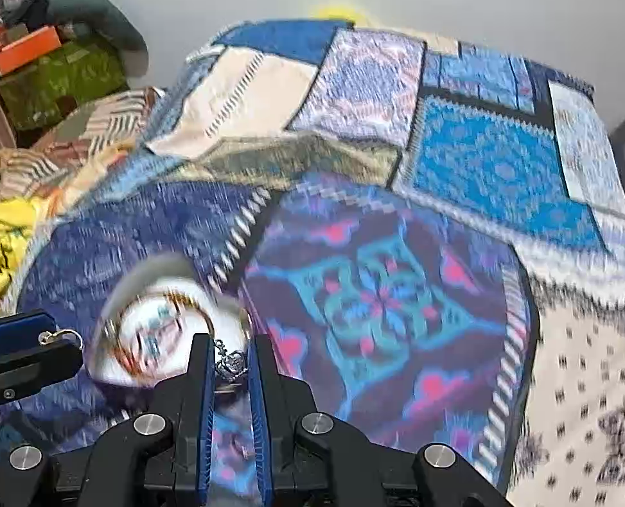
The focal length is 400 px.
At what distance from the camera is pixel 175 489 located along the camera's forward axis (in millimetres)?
62

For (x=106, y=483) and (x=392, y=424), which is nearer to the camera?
(x=106, y=483)

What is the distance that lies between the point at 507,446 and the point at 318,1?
1.43m

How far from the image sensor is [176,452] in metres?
0.07

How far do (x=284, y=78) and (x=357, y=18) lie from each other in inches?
33.75

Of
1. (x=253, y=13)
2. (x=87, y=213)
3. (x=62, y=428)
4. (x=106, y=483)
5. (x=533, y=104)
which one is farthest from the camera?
(x=253, y=13)

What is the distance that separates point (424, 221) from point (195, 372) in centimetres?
24.6

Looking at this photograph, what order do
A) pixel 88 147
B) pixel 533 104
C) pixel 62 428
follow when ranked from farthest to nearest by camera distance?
pixel 88 147 > pixel 533 104 > pixel 62 428

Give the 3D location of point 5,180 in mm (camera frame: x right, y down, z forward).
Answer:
(-713, -178, 720)

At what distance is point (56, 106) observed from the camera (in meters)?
1.26

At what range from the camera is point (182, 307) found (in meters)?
0.23

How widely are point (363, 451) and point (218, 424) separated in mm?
158

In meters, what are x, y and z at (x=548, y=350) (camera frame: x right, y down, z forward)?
(0.151, 0.058, 0.212)

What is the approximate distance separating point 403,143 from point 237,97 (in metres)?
0.27

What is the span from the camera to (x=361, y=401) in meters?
0.21

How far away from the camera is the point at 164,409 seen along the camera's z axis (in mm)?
80

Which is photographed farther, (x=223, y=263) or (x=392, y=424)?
(x=223, y=263)

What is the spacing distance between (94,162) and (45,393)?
48.3cm

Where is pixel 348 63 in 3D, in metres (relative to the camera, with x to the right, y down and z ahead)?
(0.074, -0.321, 0.624)

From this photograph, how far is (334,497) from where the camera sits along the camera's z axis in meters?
0.06

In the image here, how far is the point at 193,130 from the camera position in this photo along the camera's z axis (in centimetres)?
52.3

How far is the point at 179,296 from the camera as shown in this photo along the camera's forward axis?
0.23 meters

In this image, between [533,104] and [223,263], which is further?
[533,104]
